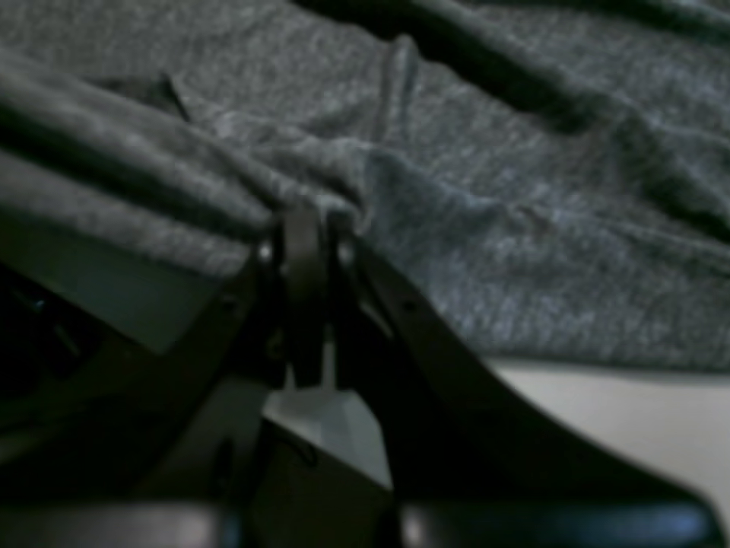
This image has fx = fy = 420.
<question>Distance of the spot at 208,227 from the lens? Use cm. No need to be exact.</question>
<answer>Maybe 13 cm.</answer>
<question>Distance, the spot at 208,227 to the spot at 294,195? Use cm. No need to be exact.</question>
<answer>3 cm or so.</answer>
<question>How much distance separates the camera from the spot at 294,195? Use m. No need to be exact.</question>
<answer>It's 0.13 m away.</answer>
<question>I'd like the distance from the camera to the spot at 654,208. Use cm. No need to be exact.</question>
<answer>14 cm from the camera.</answer>
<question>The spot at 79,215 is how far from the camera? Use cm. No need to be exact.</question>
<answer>About 13 cm.</answer>
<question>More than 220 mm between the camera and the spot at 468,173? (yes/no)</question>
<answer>no</answer>
